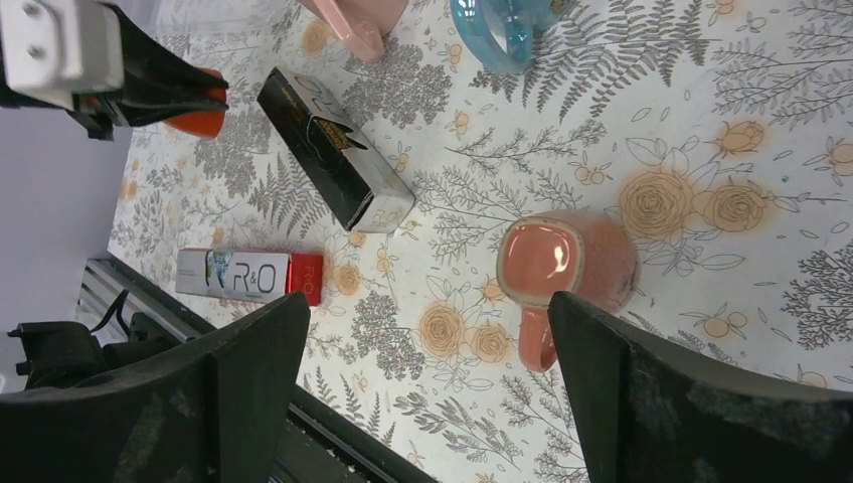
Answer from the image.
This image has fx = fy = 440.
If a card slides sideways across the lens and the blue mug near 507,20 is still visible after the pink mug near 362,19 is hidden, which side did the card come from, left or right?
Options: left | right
left
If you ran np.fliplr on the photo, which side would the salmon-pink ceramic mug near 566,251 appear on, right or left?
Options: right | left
left
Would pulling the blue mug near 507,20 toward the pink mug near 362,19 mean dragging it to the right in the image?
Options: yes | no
no
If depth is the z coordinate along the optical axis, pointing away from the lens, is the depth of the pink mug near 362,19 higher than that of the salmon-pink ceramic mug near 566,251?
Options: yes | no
yes
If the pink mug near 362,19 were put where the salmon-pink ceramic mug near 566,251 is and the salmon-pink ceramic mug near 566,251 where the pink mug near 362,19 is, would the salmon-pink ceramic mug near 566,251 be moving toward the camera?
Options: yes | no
no
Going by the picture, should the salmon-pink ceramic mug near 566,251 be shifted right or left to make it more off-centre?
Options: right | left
right
